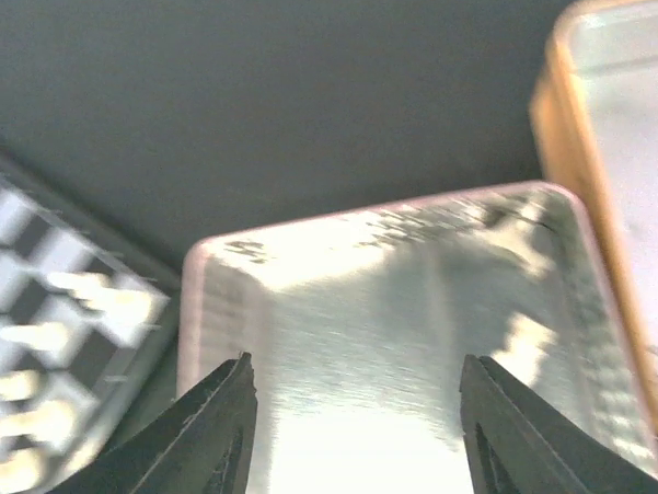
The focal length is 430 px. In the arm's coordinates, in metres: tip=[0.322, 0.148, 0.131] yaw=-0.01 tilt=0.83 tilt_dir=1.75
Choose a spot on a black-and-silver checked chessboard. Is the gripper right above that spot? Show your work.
Black-and-silver checked chessboard: pixel (99, 372)
Spot straight below the gripper: (409, 388)
Offset right in the picture ≈ -0.166 m
Offset up in the picture ≈ 0.008 m
Picture right, in the arm's axes = (cos(yaw), sin(yaw)) = (cos(-0.01), sin(-0.01)) = (1.000, -0.010)
Picture up, in the arm's axes = (-sin(yaw), cos(yaw)) = (0.010, 1.000)
Move = offset right × picture right + offset up × picture up = -0.166 × (1.000, -0.010) + 0.008 × (0.010, 1.000) = (-0.166, 0.010) m
Goal = tip + move = (0.322, 0.148) + (-0.166, 0.010) = (0.156, 0.158) m
Distance to move = √((-0.166)² + 0.010²) = 0.166 m
Lined up (within 0.02 m)? 0.166 ≥ 0.02, so no
